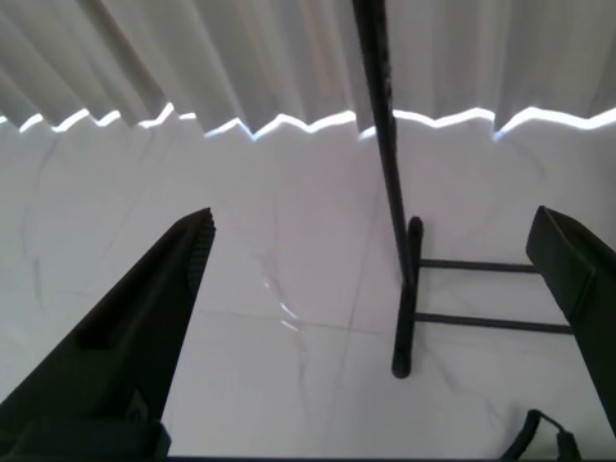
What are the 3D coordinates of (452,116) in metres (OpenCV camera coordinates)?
(0.442, -0.351, 1.247)

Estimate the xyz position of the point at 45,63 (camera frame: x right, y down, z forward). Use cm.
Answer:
(-90.8, -58.3, 151.2)

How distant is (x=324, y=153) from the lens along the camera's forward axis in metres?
1.305

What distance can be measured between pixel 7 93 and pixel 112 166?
579mm

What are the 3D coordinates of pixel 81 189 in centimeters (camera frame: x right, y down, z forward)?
(-78.1, -14.5, 150.3)

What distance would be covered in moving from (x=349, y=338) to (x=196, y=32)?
968mm

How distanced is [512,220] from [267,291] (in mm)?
655

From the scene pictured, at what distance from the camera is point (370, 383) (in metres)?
0.908

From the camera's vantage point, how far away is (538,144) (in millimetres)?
1123

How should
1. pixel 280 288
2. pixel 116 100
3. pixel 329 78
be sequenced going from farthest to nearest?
pixel 116 100 → pixel 329 78 → pixel 280 288

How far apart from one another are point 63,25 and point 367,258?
3.835ft

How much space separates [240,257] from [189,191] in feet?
1.091

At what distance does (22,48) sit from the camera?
1.480m

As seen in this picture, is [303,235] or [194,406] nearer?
[194,406]

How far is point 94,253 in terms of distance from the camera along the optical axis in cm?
132.8

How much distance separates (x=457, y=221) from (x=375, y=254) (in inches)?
9.14

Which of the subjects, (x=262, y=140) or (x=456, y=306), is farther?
(x=262, y=140)

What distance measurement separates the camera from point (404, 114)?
1292 mm

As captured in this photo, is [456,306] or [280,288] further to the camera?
[280,288]

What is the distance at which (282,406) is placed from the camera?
93.5cm

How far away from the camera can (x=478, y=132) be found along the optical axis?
1200mm

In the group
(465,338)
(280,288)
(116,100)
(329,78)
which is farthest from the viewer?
(116,100)

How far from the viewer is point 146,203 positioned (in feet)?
4.560
